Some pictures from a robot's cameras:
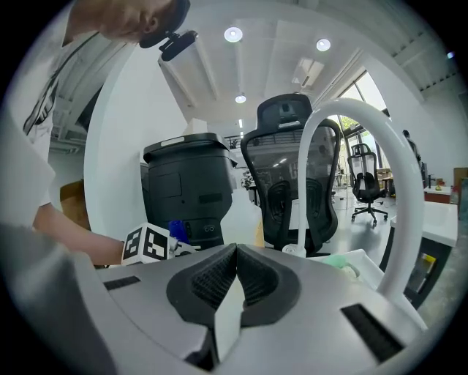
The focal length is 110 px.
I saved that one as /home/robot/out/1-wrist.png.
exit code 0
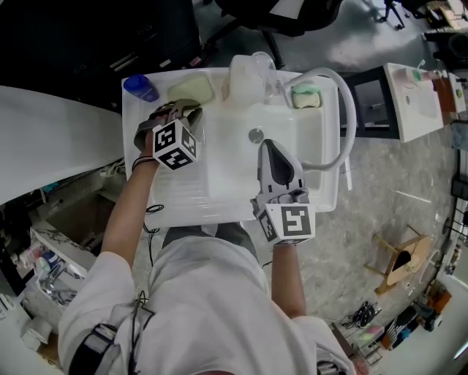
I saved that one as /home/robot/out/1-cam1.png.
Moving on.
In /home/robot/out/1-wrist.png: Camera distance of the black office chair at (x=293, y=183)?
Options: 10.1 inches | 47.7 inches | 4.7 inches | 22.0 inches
22.0 inches
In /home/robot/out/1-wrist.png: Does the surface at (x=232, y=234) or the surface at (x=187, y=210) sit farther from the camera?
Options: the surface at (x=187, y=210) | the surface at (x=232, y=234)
the surface at (x=187, y=210)
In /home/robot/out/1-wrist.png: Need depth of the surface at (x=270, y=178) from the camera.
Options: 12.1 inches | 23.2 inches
23.2 inches
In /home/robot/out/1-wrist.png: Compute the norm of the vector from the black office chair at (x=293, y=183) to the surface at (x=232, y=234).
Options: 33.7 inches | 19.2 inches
19.2 inches
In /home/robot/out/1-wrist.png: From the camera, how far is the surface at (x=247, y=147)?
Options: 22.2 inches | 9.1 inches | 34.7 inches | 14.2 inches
22.2 inches
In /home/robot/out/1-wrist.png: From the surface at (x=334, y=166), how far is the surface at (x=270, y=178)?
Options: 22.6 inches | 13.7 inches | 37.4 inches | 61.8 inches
13.7 inches
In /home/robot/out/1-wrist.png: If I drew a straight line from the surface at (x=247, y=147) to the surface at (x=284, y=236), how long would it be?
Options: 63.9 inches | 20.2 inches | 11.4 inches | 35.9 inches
20.2 inches
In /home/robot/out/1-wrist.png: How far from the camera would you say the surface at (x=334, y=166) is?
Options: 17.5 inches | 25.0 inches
17.5 inches
